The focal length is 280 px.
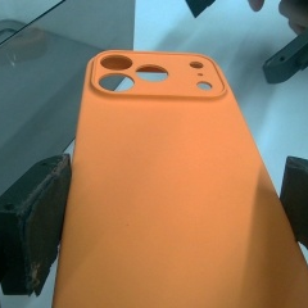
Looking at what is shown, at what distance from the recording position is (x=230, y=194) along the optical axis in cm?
8.5

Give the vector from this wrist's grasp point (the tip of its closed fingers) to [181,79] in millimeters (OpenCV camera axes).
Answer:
(3, -40, 13)

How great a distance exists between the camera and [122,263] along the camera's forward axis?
0.070 m

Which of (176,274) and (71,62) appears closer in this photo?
(176,274)

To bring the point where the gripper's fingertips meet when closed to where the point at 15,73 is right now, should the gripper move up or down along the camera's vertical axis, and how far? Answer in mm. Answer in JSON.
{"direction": "up", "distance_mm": 45}

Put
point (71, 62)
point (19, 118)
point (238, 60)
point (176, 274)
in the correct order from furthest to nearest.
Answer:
1. point (238, 60)
2. point (71, 62)
3. point (19, 118)
4. point (176, 274)

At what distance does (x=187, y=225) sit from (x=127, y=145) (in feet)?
0.111

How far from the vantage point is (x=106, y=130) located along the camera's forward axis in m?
0.098

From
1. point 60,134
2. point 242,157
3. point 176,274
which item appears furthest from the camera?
point 60,134

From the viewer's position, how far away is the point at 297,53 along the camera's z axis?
16.9 cm

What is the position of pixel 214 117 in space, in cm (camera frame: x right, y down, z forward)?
(2.3, -1.4, 10.7)

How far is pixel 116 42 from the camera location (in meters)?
0.215

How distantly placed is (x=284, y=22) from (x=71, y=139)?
0.302 metres

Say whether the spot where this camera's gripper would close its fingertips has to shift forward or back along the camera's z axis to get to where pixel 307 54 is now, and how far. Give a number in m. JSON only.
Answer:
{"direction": "forward", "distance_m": 0.059}

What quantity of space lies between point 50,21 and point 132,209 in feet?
0.357

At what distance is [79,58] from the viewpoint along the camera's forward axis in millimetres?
175

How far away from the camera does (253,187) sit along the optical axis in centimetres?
8.7

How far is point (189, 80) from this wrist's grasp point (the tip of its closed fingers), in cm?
4.2

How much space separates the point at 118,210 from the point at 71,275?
0.020 meters

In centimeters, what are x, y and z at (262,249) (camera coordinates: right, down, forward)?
(2.9, 2.6, 7.5)

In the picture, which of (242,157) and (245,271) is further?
(242,157)

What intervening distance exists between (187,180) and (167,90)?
4.4 centimetres

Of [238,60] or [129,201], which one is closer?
[129,201]

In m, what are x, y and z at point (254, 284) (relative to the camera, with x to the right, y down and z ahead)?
(0.025, 0.032, 0.069)

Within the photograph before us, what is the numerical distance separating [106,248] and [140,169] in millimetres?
27

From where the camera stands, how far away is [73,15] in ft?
0.497

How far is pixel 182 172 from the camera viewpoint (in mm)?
89
